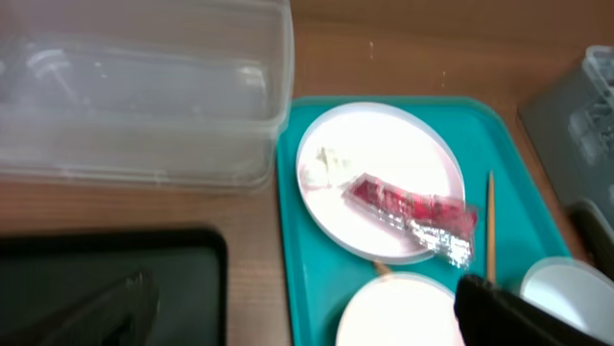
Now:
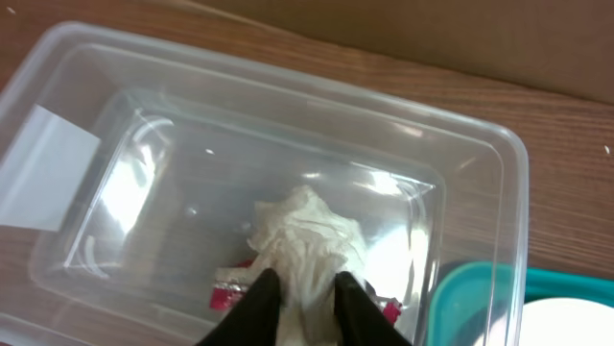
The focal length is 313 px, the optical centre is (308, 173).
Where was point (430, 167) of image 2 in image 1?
[263, 53]
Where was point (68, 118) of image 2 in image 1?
out of view
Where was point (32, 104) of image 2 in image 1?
out of view
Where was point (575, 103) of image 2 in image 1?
[353, 27]
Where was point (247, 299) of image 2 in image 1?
on the gripper
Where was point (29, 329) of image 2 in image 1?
out of view
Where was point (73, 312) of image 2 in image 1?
out of view
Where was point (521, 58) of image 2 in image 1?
out of view
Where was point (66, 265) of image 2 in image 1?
out of view
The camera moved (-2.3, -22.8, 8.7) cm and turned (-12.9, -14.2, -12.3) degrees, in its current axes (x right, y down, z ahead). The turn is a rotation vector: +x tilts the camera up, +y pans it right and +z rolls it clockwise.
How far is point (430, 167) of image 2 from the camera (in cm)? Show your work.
Same point in image 1: (263, 53)
Lens distortion: small
With the camera's turn undone = (263, 53) rotated by (12.9, 14.2, 12.3) degrees = (379, -37)
Shift in y = -37 − 167 = -204 px
Pixels from centre = -37 − 173 = -210 px
Depth = (focal length × move down − pixels from centre × move ahead) / shift = (313 × (-22.8) − (-210) × 8.7) / (-204) = (-7136.4 − (-1827)) / (-204) = -5309.4 / (-204) = 26.0 cm
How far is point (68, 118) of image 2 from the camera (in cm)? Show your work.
Same point in image 1: out of view, so can't triangulate
Depth by eye ≈ 23.0 cm
